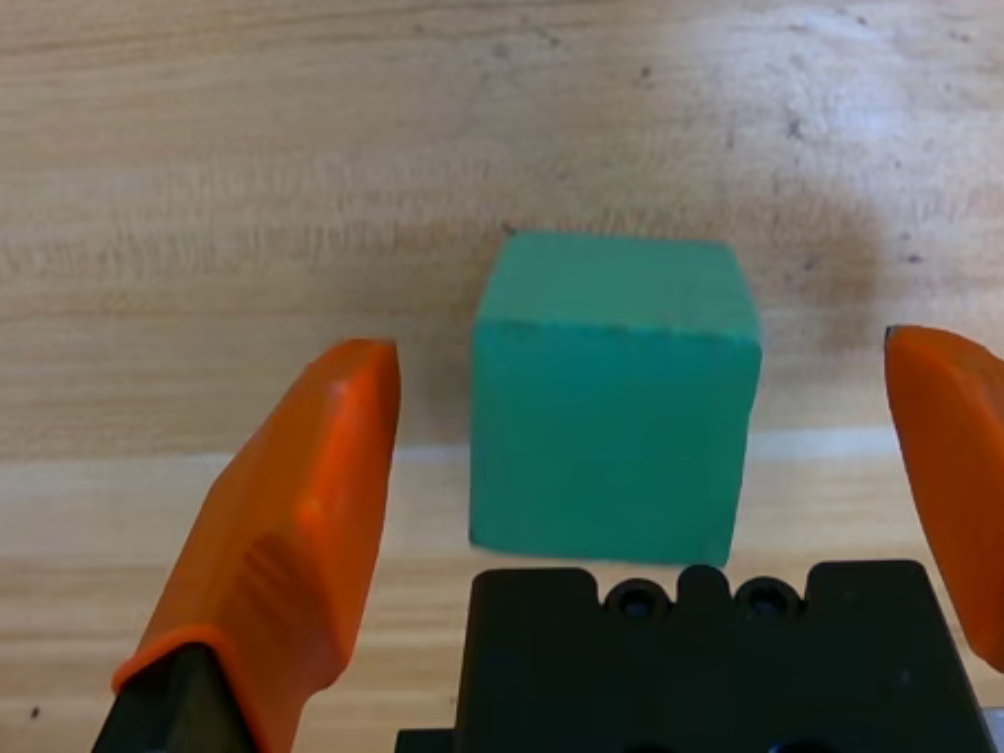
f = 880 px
I'm about to grab the green cube at (615, 342). How wide is it?
39 mm.
Depth estimate for the green cube at (615, 342), please.
120 mm.
